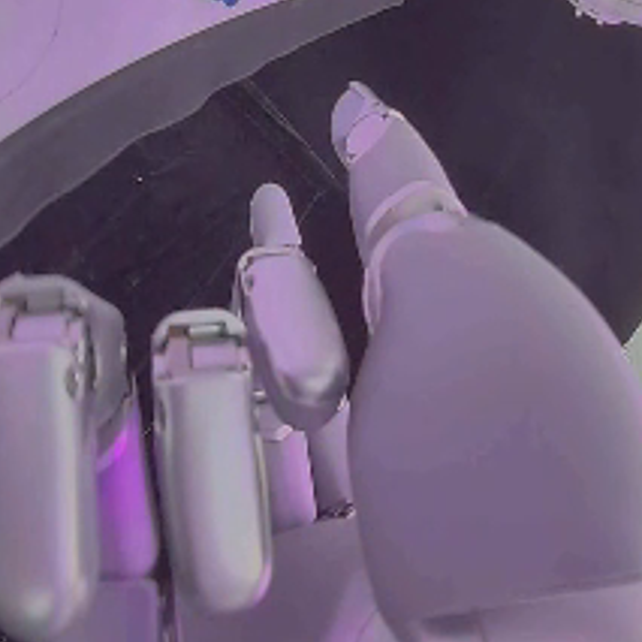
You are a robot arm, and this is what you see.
[request] Need depth of the spot at (489,152) from the camera.
[reply] Its depth is about 93.4 centimetres.
[request] Need depth of the spot at (49,55) from the camera.
[reply] Its depth is about 16.0 centimetres.
[request] Need depth of the spot at (317,191) from the camera.
[reply] Its depth is about 89.9 centimetres.
